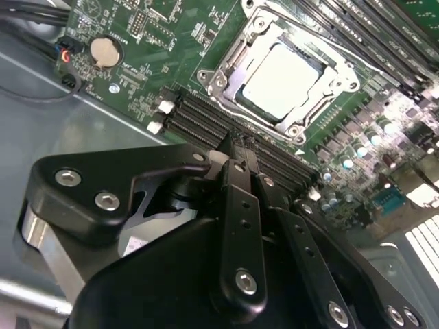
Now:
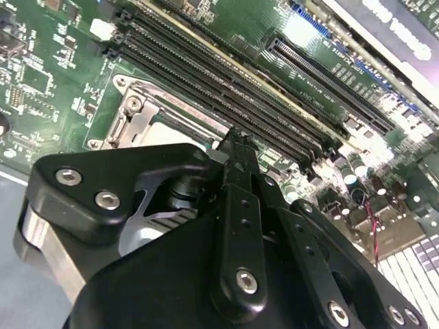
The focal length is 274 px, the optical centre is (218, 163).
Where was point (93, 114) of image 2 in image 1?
[211, 41]
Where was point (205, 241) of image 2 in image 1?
on the gripper
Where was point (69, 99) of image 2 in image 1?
[191, 24]
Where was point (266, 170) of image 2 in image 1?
[368, 102]
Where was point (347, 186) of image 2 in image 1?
out of view
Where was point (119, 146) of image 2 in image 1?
[232, 74]
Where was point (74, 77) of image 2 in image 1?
[203, 0]
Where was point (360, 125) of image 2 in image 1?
out of view
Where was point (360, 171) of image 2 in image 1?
out of view
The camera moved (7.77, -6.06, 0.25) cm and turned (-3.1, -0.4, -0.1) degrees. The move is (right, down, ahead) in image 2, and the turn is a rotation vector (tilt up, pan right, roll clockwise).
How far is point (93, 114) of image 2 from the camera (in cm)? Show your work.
In image 1: (211, 41)
Lens distortion: small
Corrected for the turn = (211, 41) rotated by (3.1, 0.4, 0.1) degrees = (213, 23)
Disparity in x = 213 - 93 = 120 px
Pixels from centre = 213 - 218 = -5 px
Depth = (focal length * move right - pixels from centre * move ahead) / disparity = (274 * 7.77 - (-5) * 0.25) / 120 = (2128.98 - (-1.25)) / 120 = 2130.23 / 120 = 17.8 cm
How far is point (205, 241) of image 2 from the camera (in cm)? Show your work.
In image 1: it moves with the camera, so can't triangulate
Estimated depth: about 7.8 cm
